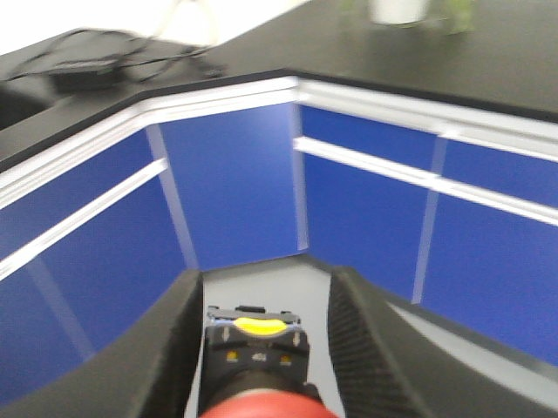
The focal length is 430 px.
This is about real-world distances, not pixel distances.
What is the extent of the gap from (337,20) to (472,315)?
89.0 cm

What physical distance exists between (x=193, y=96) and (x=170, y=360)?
3.369 ft

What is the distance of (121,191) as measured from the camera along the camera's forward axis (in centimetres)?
110.6

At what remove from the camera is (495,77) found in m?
0.86

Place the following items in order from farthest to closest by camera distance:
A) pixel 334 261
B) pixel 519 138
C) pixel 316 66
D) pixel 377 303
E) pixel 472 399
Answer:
pixel 334 261 → pixel 316 66 → pixel 519 138 → pixel 377 303 → pixel 472 399

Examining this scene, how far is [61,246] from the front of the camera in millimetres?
1023

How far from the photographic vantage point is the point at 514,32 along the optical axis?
3.322 ft

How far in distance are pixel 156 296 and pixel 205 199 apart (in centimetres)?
34.6

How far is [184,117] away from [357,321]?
1.05 m

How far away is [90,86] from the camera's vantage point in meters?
1.04

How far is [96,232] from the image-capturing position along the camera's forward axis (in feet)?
3.57

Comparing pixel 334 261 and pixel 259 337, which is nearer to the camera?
pixel 259 337

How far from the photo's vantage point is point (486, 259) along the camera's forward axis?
3.313ft

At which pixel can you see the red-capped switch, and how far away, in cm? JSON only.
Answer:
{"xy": [260, 403], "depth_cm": 9.2}

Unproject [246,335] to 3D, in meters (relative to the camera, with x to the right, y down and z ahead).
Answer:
(-0.006, 0.040, 0.120)

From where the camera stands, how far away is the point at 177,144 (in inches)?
45.03

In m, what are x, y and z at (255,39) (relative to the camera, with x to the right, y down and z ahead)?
(-0.035, -0.423, 1.215)

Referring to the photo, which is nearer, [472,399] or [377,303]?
[472,399]
